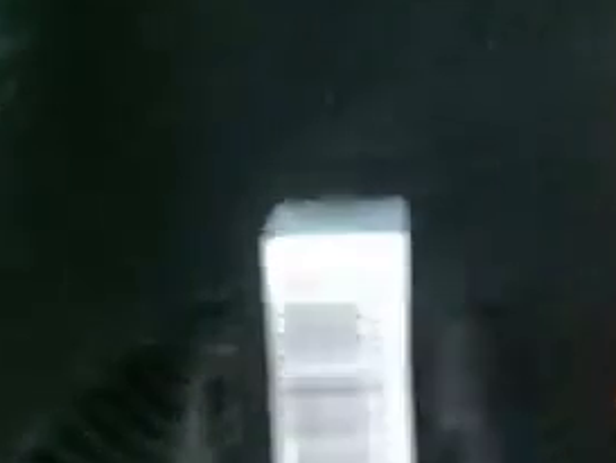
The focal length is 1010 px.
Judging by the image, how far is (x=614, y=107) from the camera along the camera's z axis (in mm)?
127

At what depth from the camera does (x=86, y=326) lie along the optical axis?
0.142 m

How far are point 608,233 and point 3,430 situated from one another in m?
0.088

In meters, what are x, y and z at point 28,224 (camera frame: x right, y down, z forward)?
(-0.037, -0.001, 0.138)

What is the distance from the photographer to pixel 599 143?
12.8 centimetres

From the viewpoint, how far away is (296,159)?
0.132 metres

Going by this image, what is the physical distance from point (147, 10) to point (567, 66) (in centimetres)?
5.3

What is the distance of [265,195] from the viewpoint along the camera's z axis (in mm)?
134

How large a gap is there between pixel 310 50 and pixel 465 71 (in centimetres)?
2.0

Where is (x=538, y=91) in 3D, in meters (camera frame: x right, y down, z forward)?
(0.029, -0.018, 0.127)

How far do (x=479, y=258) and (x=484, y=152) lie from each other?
0.048 ft

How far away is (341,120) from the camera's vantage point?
13.0 centimetres

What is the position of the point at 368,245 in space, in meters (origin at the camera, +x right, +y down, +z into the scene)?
(0.007, 0.002, 0.119)

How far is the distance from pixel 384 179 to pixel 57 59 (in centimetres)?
4.4

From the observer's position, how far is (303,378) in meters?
0.125

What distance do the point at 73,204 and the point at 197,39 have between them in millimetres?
28

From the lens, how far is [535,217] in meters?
0.132

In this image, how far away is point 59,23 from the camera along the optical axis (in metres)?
0.128
